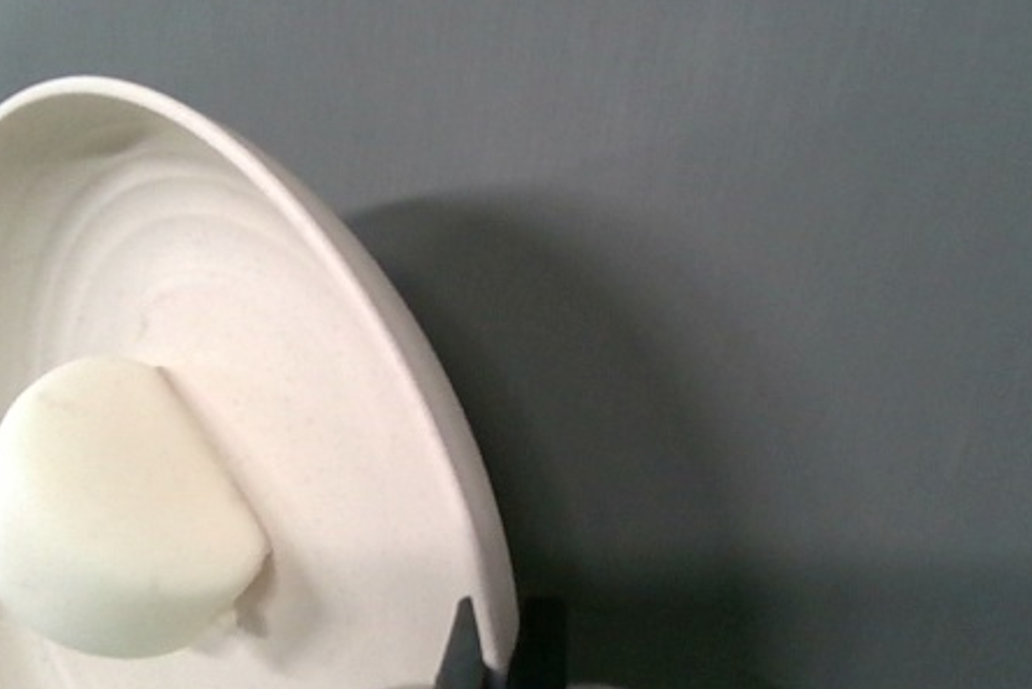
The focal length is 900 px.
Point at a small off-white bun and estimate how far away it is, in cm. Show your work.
Pixel: (119, 539)
Opposite edges: (22, 396), (187, 643)
Apparent size = √((187 − 22)² + (643 − 396)²) = 297 px
Real size ≈ 6.1 cm
Distance = focal length × real size / apparent size = 900 × 6.1 / 297 = 18.5 cm
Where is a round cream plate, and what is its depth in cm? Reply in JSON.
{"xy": [105, 221], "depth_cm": 20.0}
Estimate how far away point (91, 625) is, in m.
0.179
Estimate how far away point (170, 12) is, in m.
0.264
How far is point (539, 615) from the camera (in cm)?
15.4
